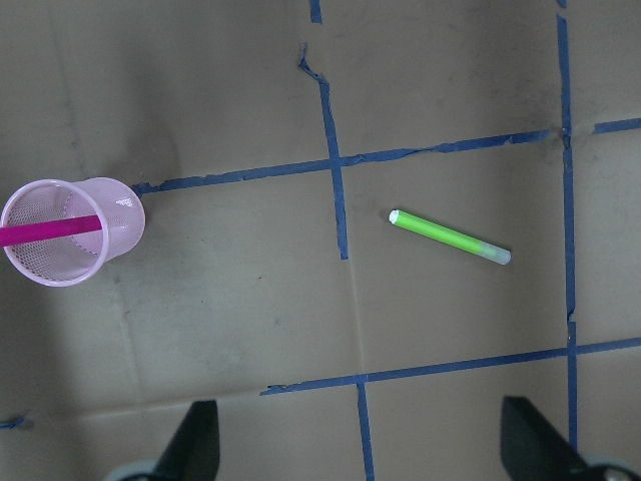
Q: Estimate depth: point (380,279). (in millimeters) Just the number.
A: 497
Q: How much distance separates the camera from point (536,264) (millimeters)? Just the number.
A: 498
Q: Is point (517,97) less than 210 mm away from where the picture was taken? Return a boolean.
A: false
Q: Measure point (536,264) to point (380,279), straight line. (in millimeters) Just the number.
A: 169
Q: What's the distance to point (404,349) from the camera position (millimeters)? Just the number.
A: 512
Q: Estimate the true distance between point (198,49) and point (404,349). (in millimeters) Just the number.
A: 377
